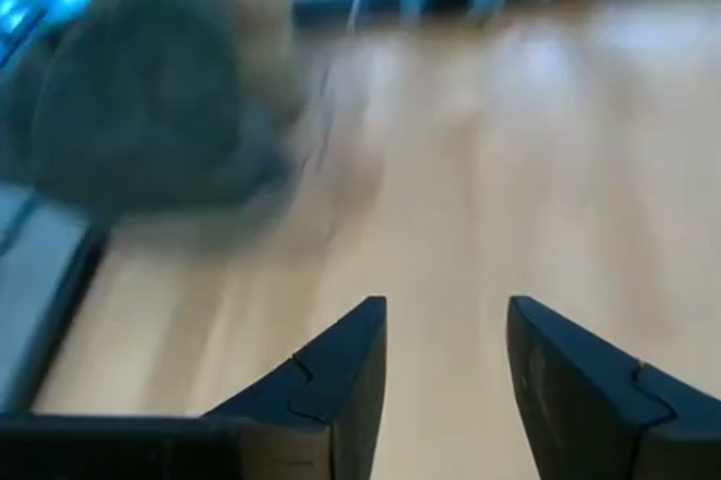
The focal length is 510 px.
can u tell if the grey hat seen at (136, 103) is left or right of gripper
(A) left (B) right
(A)
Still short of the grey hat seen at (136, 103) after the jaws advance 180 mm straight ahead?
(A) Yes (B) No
(A)
